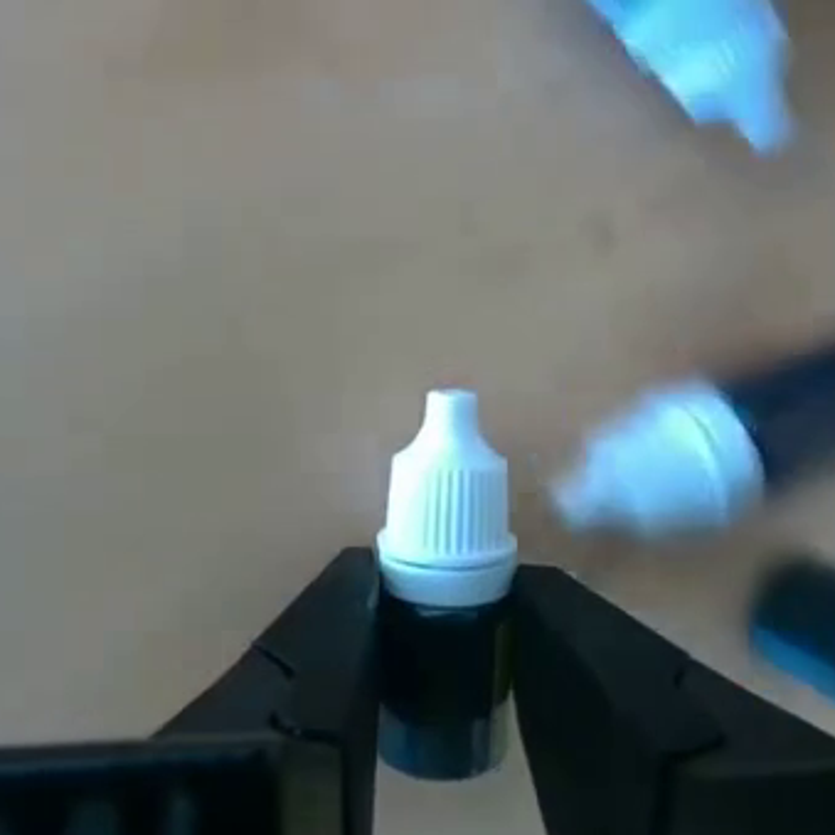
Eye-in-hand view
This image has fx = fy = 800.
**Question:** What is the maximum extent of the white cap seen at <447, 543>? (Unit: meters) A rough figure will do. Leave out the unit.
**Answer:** 0.02

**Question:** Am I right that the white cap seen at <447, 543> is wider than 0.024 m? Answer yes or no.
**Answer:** No.

